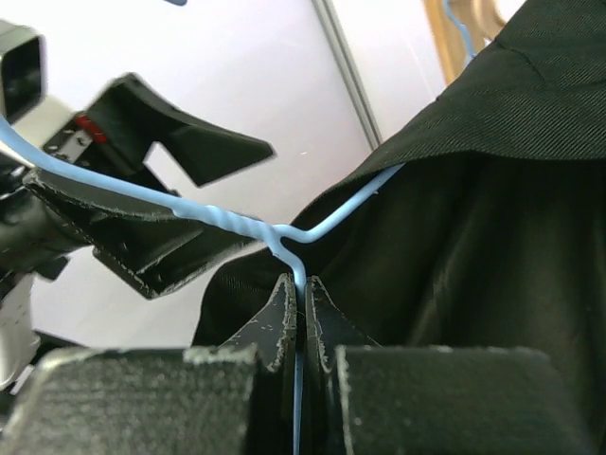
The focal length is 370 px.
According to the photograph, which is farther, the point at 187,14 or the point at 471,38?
the point at 187,14

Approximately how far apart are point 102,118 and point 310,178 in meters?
0.714

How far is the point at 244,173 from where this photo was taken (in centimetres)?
85.1

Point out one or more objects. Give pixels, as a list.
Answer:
- light blue wire hanger [237, 223]

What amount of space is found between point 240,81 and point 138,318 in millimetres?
567

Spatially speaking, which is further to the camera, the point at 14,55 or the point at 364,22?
the point at 364,22

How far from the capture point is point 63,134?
0.228m

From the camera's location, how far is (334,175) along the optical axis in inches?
38.50

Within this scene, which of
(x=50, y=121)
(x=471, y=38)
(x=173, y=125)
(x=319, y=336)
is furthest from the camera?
(x=471, y=38)

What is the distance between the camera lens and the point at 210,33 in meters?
0.722

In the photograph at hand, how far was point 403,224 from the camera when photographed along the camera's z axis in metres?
0.204

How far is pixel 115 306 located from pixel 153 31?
560 mm

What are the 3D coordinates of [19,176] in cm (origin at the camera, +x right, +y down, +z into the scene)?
(-19.7, -3.7, 25.1)

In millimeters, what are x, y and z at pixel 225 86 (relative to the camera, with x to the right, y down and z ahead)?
(-168, -301, 768)

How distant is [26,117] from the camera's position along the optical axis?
0.715ft

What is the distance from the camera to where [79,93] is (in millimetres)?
651

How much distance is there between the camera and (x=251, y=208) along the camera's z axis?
2.908 feet

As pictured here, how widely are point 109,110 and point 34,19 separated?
0.522m
